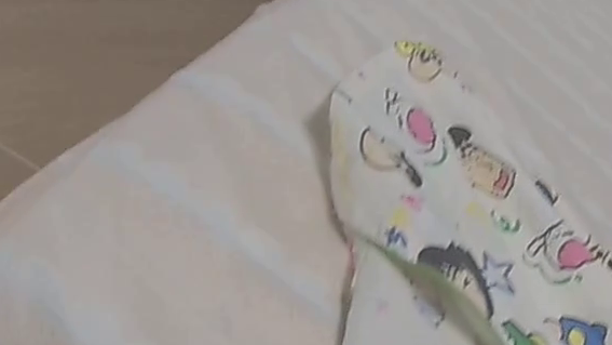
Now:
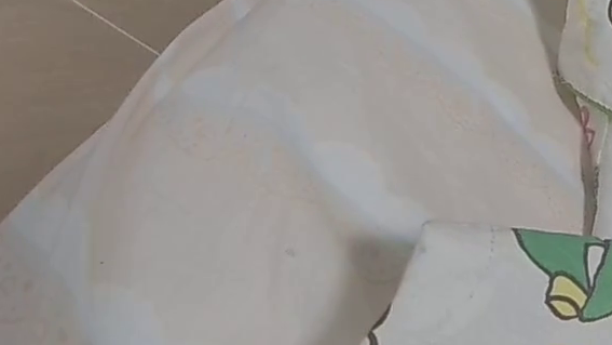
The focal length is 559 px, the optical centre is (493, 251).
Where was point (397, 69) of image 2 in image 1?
[156, 227]
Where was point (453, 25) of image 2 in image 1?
[220, 176]
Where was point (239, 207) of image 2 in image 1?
out of view
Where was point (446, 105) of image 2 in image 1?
[198, 254]
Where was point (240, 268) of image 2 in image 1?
out of view
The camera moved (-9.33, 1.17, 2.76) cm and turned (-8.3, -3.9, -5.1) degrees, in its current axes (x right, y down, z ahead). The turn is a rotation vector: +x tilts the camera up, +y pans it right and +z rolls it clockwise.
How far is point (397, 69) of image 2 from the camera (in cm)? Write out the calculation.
Same point in image 1: (156, 227)
Lens distortion: too large to triangulate
Estimated depth ≈ 19.8 cm
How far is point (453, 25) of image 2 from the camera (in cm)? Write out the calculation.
Same point in image 1: (220, 176)
Lens distortion: too large to triangulate
Estimated depth ≈ 22.7 cm
